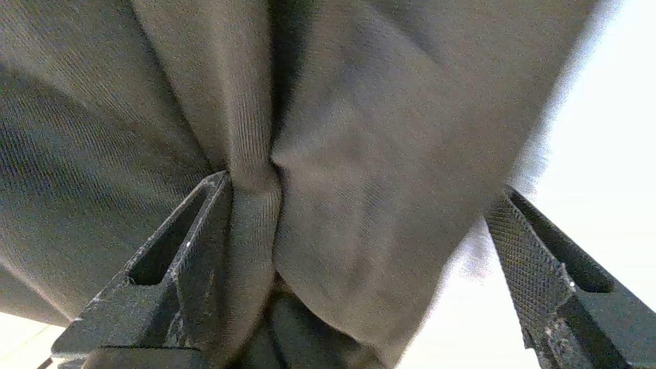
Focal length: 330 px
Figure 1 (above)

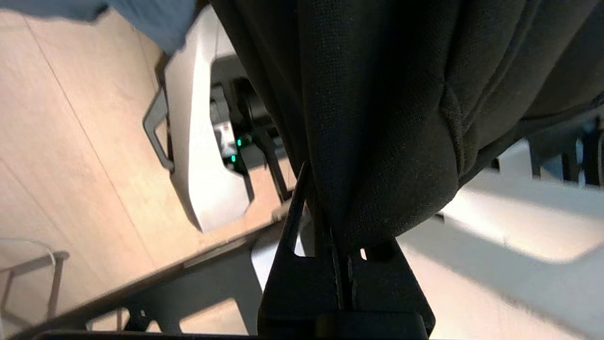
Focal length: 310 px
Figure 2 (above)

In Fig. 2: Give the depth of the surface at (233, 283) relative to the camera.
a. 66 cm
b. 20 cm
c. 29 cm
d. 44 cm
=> c.
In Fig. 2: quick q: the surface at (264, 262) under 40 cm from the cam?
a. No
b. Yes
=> b.
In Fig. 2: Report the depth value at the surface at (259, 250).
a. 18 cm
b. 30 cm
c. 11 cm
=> b.
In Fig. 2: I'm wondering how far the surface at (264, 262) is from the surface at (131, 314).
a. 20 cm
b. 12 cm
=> b.
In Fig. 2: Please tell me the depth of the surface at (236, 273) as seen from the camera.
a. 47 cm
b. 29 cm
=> b.
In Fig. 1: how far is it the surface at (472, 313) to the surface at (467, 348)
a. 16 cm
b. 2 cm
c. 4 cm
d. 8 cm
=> b.
